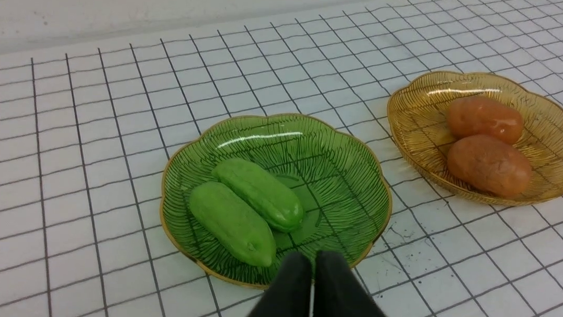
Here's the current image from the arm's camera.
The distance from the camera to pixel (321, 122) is 23.3 inches.
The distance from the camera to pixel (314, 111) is 26.5 inches.
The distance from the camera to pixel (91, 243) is 19.8 inches.
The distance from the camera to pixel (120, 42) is 30.6 inches.
